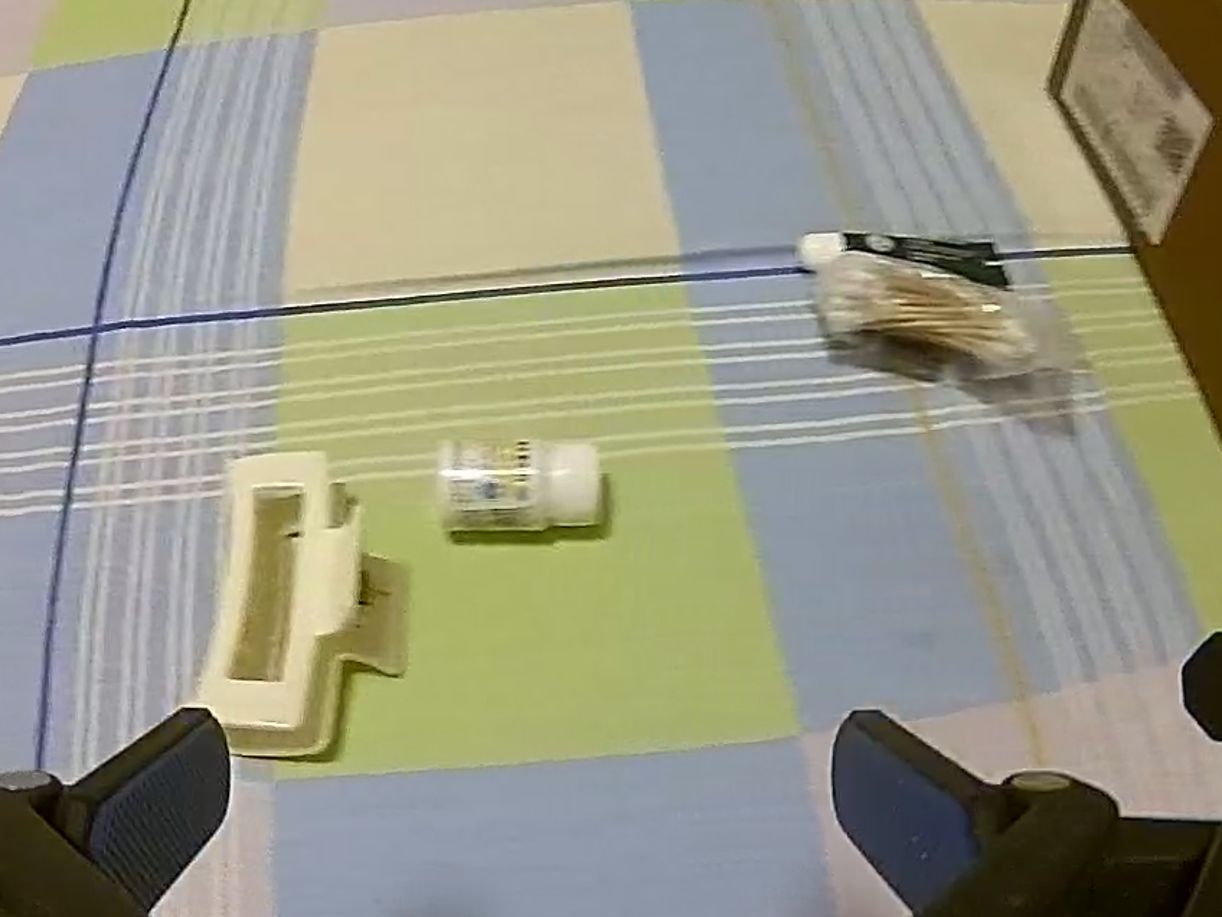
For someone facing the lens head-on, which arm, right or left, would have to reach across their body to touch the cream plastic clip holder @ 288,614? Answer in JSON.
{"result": "left"}

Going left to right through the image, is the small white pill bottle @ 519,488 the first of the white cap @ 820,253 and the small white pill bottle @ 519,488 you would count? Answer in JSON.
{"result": "yes"}

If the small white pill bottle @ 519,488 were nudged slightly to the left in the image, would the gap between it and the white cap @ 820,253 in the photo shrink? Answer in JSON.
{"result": "no"}

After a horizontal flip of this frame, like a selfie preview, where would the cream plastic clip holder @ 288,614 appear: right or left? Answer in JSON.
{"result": "right"}

